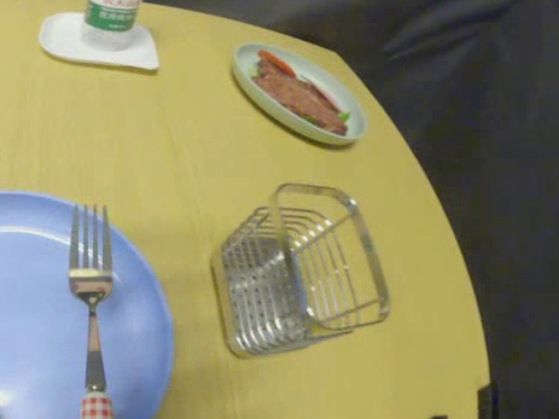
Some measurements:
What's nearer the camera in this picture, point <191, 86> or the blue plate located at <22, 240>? the blue plate located at <22, 240>
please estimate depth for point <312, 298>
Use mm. 337 millimetres
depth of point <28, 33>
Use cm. 39.3 centimetres
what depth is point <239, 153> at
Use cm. 42.9 centimetres
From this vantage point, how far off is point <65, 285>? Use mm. 228 millimetres
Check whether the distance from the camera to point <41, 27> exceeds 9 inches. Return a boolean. true
